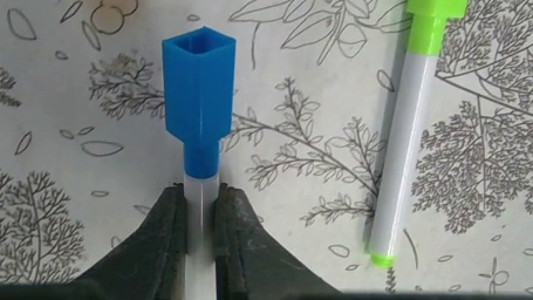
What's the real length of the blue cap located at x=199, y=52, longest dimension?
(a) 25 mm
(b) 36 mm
b
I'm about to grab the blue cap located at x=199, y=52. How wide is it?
15 mm
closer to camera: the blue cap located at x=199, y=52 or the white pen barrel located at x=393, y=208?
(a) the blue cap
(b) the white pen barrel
a
